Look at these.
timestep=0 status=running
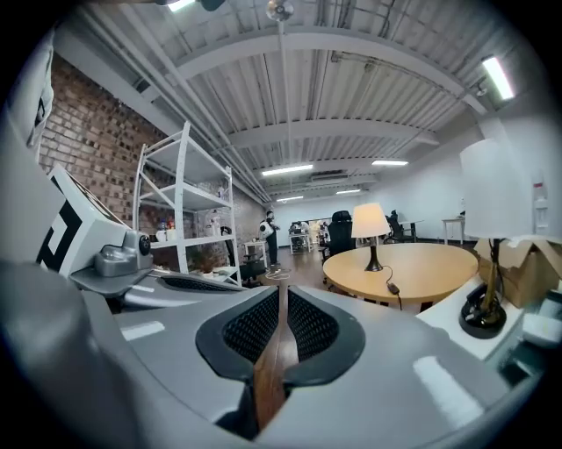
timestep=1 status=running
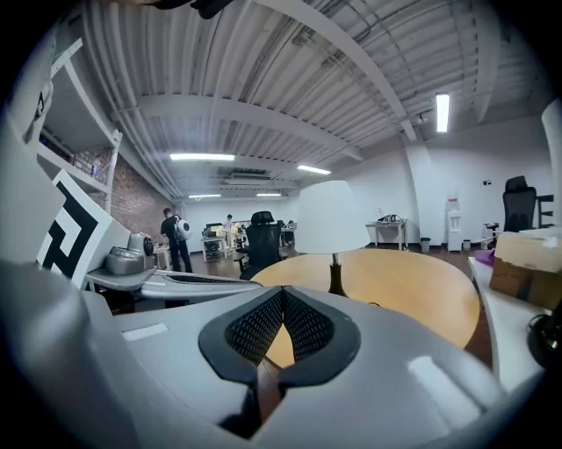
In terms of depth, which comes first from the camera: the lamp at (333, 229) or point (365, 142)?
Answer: The lamp at (333, 229) is closest.
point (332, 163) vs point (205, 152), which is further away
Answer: The more distant is point (332, 163).
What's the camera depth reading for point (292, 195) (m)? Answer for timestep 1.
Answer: I'd say 5.85 meters.
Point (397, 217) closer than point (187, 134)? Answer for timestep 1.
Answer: No.
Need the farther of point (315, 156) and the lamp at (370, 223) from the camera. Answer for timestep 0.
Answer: That's point (315, 156).
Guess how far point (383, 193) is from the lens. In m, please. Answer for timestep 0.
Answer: The depth is 4.85 meters.
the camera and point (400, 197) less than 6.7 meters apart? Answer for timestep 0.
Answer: Yes.
